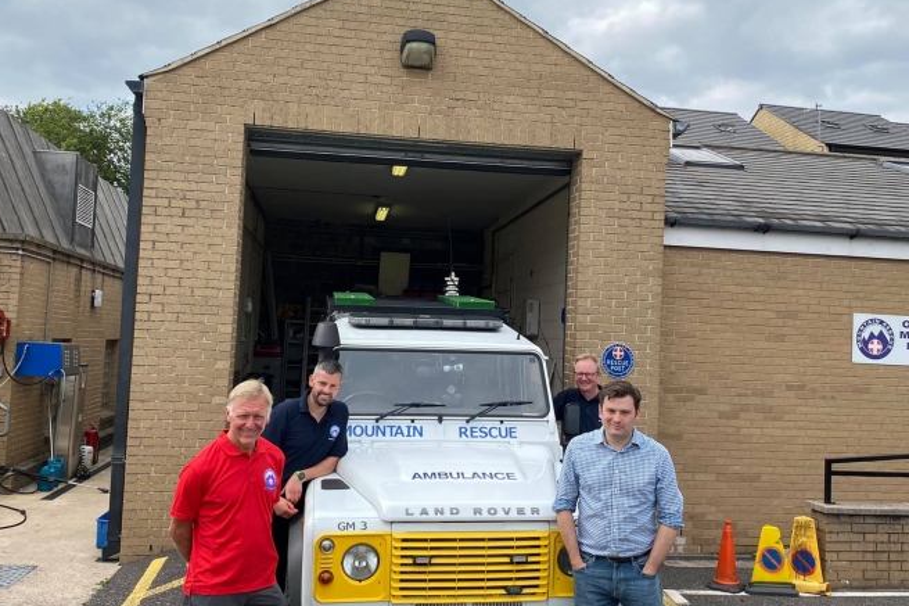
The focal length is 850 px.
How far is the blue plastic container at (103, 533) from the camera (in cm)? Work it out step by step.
Edge pixels: (103, 512), (101, 550)
Actual span ≈ 34.4 cm
Span in the image = sqrt((103 - 101)^2 + (550 - 512)^2) = 38 px
Distance = focal length * actual span / span in the image = 850 * 34.4 / 38 = 769.5 cm
